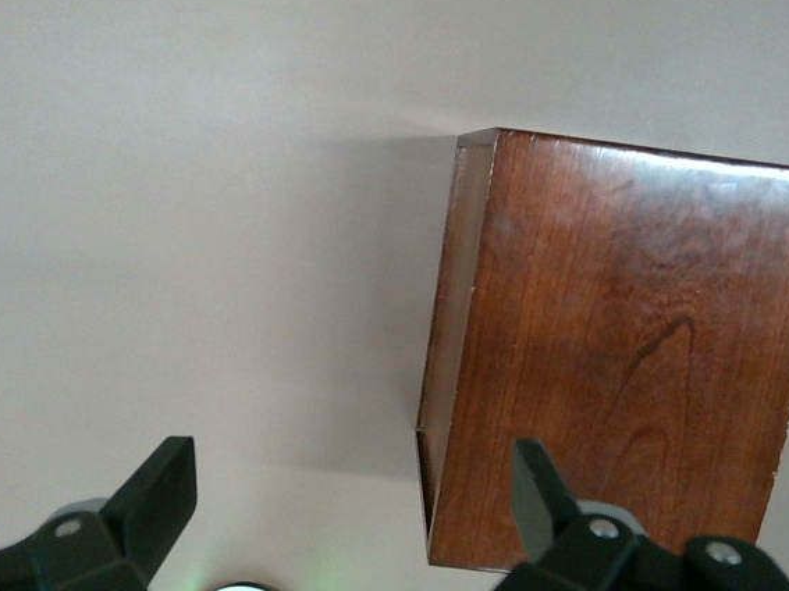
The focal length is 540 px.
[request] Robot, how far are your fingertips from the box @ [635, 341] (metres)? No need to be exact. Number only.
[reply] 0.30
